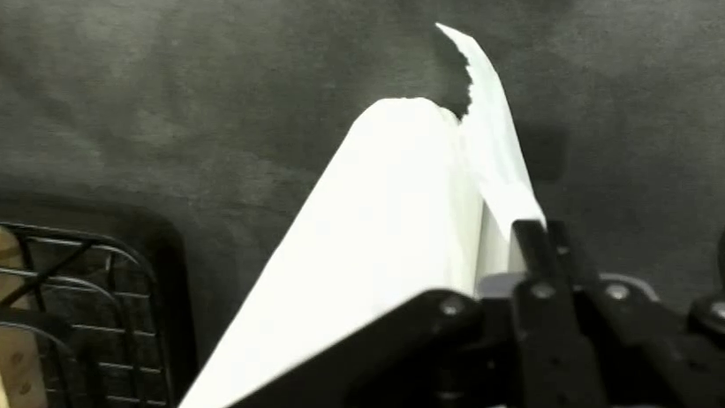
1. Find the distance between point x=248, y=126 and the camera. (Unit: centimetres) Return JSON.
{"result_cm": 35.2}
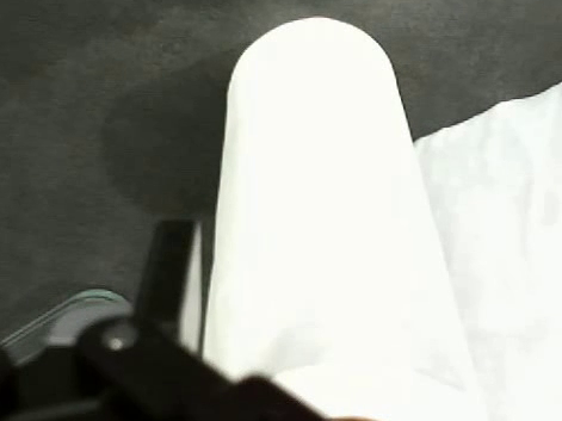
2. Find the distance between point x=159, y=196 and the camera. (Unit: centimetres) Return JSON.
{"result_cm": 42.2}
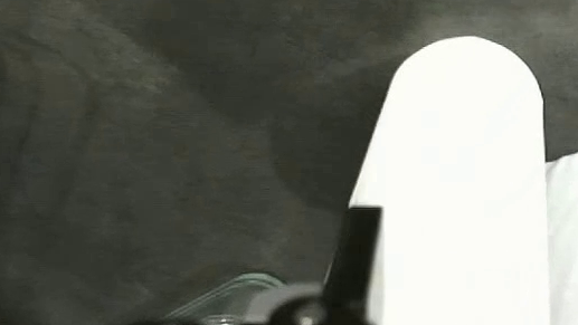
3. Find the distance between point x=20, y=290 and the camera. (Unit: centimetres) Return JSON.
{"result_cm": 51.6}
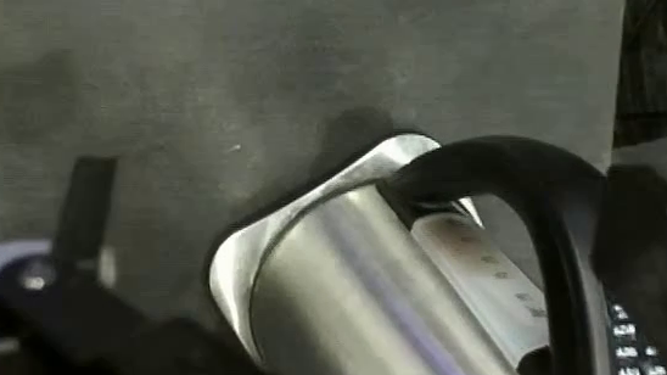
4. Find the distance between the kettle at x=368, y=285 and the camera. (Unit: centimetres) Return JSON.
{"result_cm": 47.5}
